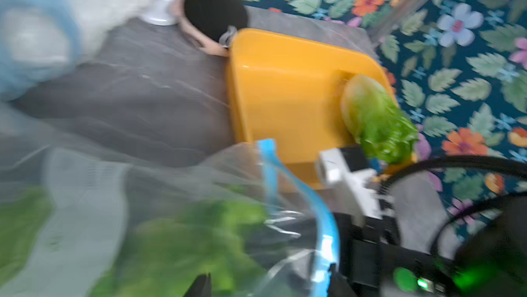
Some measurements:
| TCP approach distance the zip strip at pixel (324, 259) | 0.062 m. |
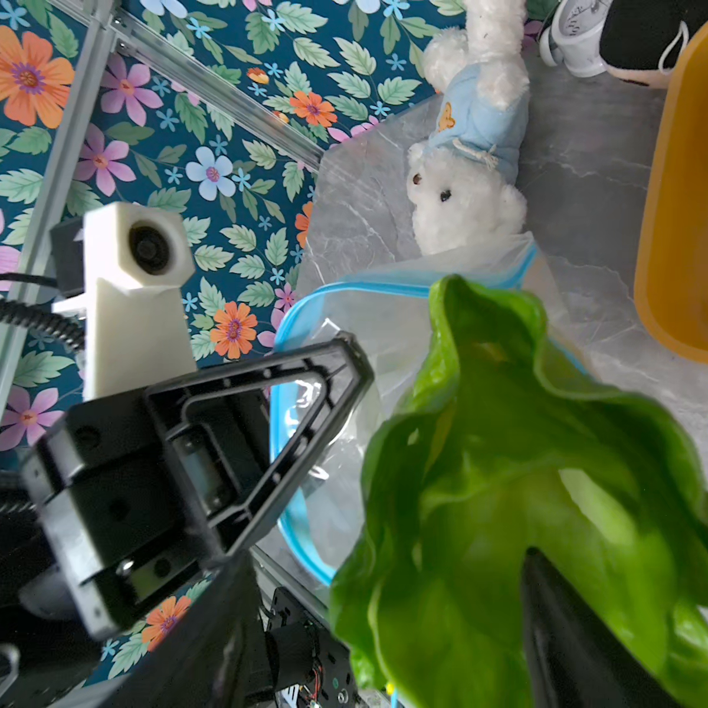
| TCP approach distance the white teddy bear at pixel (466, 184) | 0.364 m. |
